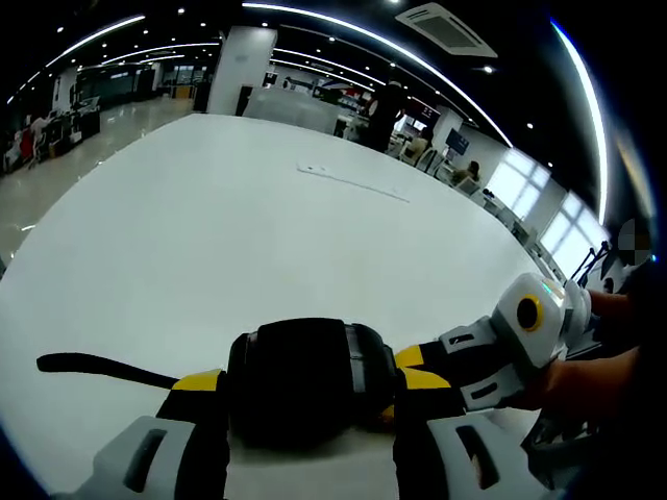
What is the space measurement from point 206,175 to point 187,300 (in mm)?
237

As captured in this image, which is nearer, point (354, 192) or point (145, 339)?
point (145, 339)

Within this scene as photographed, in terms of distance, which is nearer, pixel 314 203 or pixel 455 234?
pixel 314 203

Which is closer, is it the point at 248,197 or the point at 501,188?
the point at 248,197

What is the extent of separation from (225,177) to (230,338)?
0.267 m

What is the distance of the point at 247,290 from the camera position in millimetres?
186

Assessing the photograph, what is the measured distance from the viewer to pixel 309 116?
92.7 centimetres

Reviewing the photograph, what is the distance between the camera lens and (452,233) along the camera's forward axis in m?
0.447

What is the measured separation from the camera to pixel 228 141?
44.5 cm

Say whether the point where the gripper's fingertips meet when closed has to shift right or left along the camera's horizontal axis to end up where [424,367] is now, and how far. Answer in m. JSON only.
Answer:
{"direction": "right", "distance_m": 0.078}

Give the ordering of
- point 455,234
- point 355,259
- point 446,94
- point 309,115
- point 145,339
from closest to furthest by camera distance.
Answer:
1. point 145,339
2. point 355,259
3. point 455,234
4. point 309,115
5. point 446,94

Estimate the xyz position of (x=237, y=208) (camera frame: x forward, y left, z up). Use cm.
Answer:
(26.2, 10.8, 7.0)

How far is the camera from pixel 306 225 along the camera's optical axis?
281 mm

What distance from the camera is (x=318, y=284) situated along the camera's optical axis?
0.216m

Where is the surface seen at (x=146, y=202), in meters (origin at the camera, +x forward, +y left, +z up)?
(0.219, 0.235, 0.082)

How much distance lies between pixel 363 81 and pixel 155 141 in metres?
5.962

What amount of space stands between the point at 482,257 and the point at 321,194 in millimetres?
402

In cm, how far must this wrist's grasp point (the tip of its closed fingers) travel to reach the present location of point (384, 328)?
10.2

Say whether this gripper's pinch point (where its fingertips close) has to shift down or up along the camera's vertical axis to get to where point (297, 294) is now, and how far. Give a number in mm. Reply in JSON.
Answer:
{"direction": "up", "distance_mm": 30}

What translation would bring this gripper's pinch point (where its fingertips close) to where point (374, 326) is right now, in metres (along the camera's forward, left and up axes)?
(0.084, -0.047, -0.001)

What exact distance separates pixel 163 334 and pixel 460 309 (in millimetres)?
338

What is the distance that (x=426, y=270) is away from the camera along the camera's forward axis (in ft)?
0.973

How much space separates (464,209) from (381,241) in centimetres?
61.7

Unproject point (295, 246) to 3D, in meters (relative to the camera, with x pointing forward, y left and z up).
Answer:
(0.245, 0.029, 0.019)

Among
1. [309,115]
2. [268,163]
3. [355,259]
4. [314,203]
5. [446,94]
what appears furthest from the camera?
[446,94]

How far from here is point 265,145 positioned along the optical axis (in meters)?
0.477

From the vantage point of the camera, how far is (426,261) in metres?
0.311
